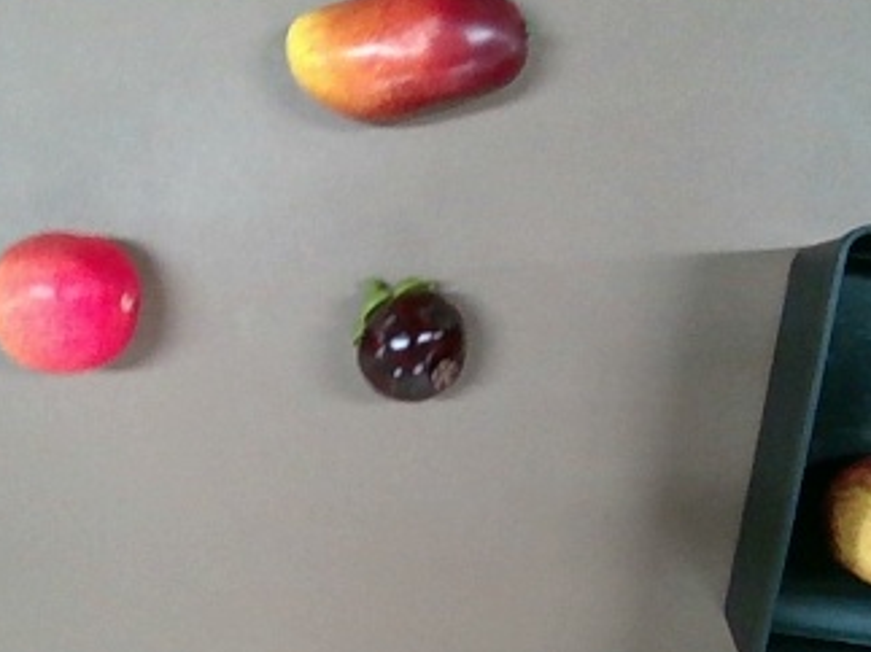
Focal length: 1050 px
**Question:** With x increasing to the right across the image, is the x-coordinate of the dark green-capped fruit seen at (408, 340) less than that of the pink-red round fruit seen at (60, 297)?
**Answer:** no

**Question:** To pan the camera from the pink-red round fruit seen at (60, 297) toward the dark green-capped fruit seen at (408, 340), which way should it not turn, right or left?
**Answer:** left

